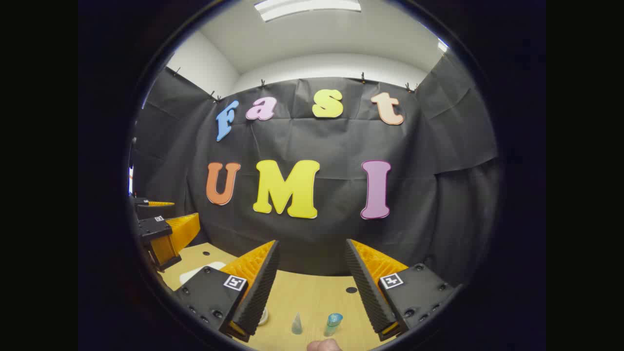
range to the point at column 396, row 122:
78.4 cm
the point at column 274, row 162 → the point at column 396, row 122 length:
77.6 cm
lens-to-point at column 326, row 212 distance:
77.0 cm
